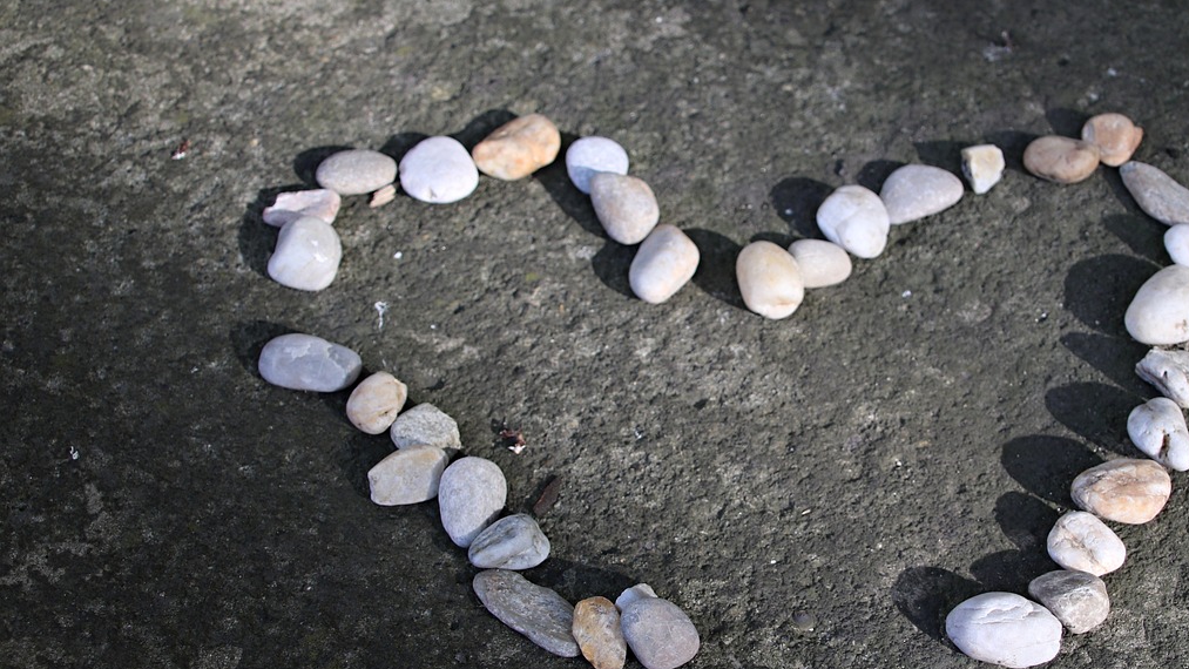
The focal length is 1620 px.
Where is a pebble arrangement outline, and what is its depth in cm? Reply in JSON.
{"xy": [762, 295], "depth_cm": 60.2}
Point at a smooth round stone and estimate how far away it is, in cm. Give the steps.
Location: (1004, 630)
Edges: (945, 621), (1060, 639)
Span in the image = √((1060 - 945)² + (639 - 621)²) = 116 px
Real span ≈ 3.8 cm
Depth = focal length × real span / span in the image = 1620 × 3.8 / 116 = 53.1 cm
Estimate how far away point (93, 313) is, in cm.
59.1
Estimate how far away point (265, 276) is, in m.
0.610
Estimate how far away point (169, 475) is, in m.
0.557
